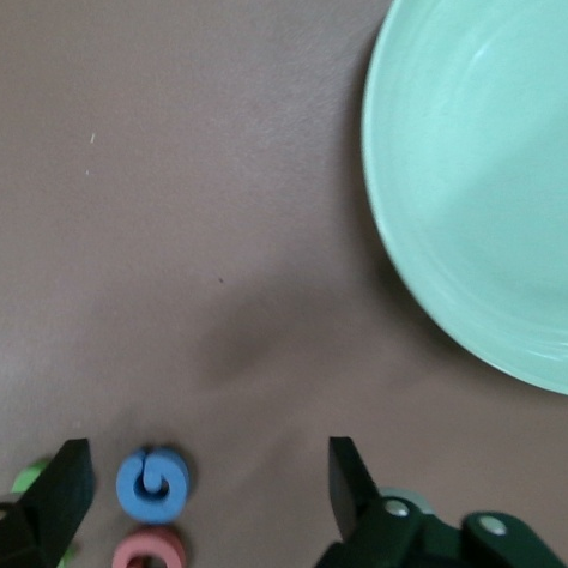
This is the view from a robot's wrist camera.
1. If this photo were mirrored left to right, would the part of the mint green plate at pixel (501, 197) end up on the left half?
Yes
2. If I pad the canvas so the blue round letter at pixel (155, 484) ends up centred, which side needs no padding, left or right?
Right
